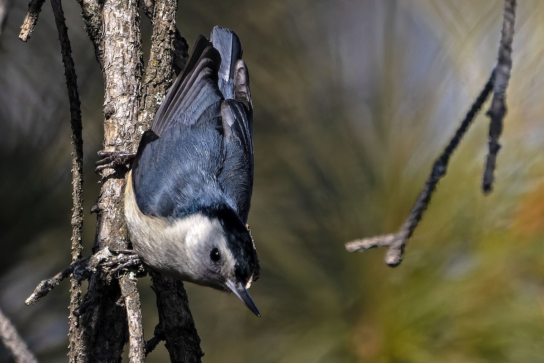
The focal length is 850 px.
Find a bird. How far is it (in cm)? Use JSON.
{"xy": [198, 174], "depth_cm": 36.3}
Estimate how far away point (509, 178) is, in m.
0.356
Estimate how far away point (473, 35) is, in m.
0.372
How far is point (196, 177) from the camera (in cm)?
36.2
